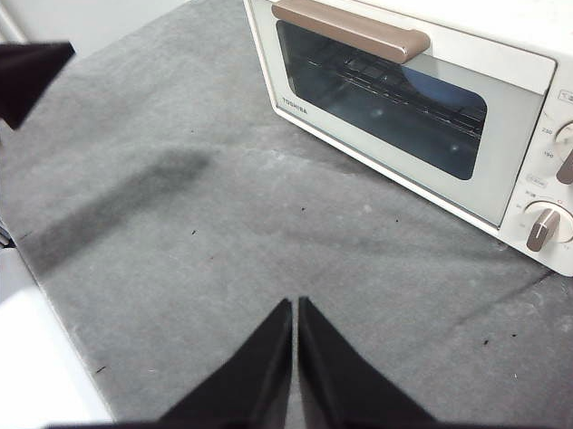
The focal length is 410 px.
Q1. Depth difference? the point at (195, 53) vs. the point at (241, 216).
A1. approx. 23.4 centimetres

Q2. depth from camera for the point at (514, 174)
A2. approx. 29.9 centimetres

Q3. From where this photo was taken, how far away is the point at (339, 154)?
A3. approx. 48.3 centimetres

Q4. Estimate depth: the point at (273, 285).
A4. approx. 39.3 centimetres

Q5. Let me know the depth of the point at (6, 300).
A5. approx. 43.8 centimetres

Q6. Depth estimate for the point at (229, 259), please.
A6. approx. 42.0 centimetres

